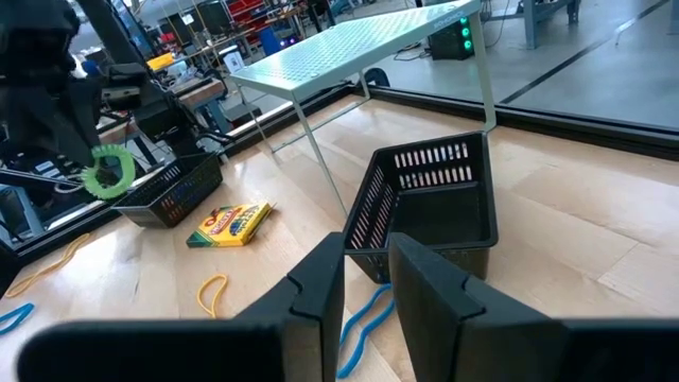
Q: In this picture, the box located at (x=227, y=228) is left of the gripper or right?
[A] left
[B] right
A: A
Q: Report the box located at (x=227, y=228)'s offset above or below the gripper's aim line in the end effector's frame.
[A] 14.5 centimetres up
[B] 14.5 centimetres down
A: B
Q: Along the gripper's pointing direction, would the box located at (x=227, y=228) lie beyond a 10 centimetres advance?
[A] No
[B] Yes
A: B
